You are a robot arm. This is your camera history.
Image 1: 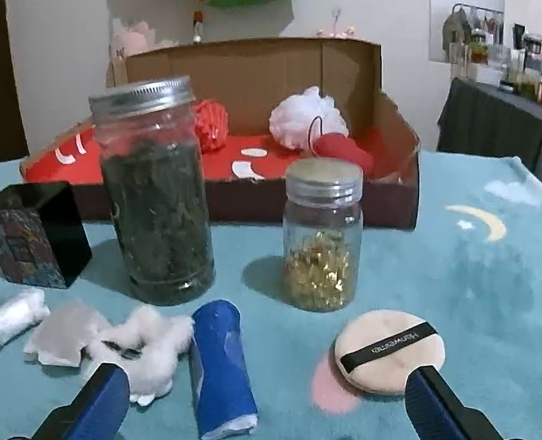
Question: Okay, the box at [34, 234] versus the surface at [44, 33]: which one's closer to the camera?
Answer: box at [34, 234]

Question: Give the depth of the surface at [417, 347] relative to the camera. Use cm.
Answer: 16.4

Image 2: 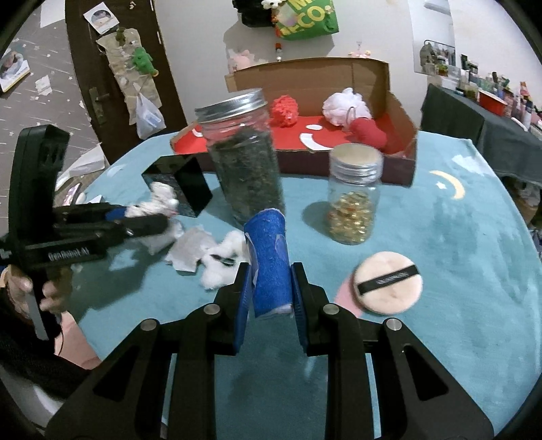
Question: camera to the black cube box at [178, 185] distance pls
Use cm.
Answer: 20.8

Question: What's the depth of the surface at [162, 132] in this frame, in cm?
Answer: 136.7

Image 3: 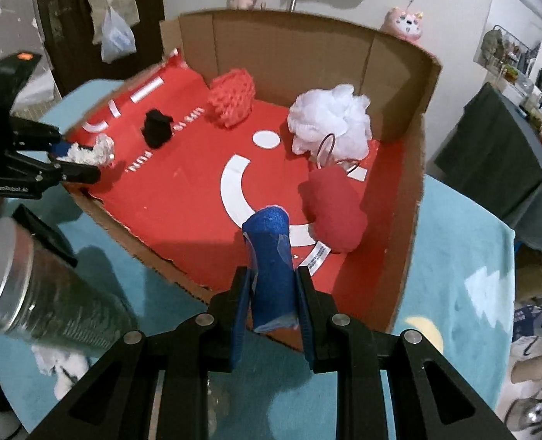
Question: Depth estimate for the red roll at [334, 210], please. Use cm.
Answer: 18.0

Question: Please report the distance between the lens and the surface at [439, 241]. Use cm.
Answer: 20.3

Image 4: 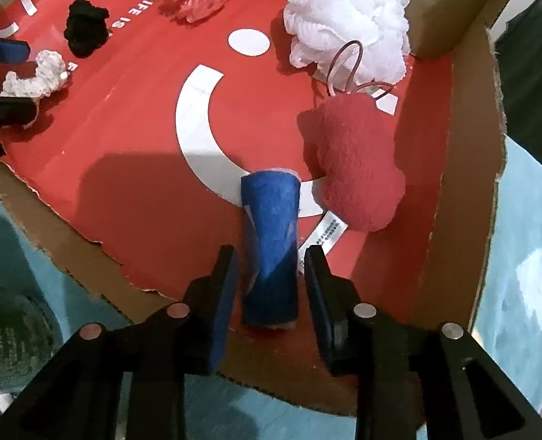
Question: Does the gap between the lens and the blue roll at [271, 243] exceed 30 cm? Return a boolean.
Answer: False

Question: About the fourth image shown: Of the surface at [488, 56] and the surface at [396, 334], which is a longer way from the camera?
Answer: surface at [488, 56]

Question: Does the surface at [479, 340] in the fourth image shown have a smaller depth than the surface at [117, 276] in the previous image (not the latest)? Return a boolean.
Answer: True

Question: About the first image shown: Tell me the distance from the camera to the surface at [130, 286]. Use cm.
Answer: 23.5

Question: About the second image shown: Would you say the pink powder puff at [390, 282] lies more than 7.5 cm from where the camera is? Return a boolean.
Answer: True

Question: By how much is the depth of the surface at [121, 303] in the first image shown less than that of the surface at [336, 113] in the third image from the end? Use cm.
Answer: 11.4

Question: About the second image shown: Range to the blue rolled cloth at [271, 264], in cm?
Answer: 11.6

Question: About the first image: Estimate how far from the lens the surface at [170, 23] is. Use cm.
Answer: 125.1

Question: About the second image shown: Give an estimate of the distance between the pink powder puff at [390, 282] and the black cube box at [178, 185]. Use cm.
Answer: 21.7

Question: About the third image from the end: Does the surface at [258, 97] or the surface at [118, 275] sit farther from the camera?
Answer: surface at [118, 275]

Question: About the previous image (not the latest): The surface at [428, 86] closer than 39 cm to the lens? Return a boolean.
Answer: True

